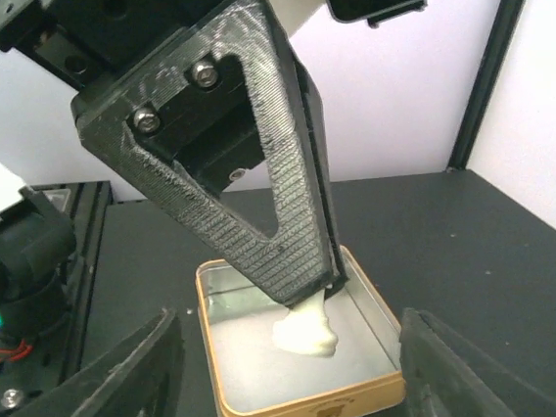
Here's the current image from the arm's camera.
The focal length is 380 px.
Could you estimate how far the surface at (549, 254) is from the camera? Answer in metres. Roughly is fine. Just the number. 0.58
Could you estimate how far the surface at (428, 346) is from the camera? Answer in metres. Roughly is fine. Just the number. 0.08
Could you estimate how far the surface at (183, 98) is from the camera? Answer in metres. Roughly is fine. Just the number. 0.11
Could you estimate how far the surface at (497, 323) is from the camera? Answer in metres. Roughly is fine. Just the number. 0.45
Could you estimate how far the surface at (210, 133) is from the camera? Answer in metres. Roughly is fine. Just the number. 0.14
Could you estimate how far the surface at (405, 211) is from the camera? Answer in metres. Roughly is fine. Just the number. 0.65
